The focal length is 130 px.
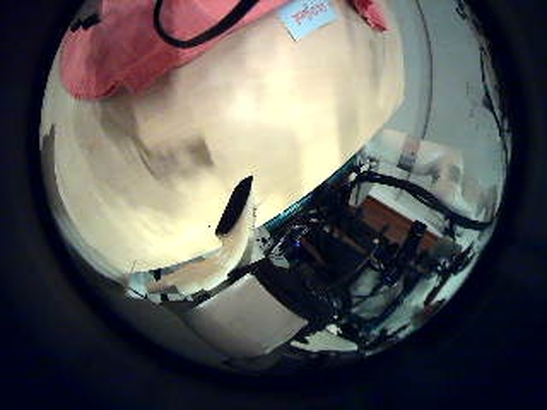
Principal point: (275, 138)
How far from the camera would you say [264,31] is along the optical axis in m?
0.09

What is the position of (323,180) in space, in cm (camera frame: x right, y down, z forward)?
(8.4, 7.2, 21.0)

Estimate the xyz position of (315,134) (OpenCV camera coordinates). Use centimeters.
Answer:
(5.2, -0.6, 16.4)

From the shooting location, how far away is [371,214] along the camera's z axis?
1.03 meters

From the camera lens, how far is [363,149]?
337 mm

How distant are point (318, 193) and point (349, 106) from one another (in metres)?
0.22

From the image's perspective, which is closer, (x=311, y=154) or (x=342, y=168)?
(x=311, y=154)

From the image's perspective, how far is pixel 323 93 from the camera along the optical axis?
151 mm

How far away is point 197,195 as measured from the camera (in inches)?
4.25

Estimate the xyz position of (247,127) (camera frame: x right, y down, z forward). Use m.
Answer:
(-0.026, -0.010, 0.115)

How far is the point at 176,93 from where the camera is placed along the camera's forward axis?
0.256 ft

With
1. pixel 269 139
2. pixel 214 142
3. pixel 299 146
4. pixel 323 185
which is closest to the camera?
pixel 214 142

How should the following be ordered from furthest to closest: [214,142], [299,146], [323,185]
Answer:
[323,185]
[299,146]
[214,142]

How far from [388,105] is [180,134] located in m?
0.48

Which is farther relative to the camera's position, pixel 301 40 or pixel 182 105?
pixel 301 40

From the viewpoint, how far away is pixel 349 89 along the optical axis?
7.00 inches

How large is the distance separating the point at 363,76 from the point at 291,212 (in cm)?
32.2

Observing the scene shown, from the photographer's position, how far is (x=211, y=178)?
11.1cm

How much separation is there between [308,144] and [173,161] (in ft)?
0.48

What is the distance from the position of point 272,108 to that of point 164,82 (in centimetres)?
9.5

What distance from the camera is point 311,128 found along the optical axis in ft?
0.52

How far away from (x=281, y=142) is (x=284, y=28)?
11.9 cm

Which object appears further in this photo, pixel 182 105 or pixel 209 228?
pixel 209 228
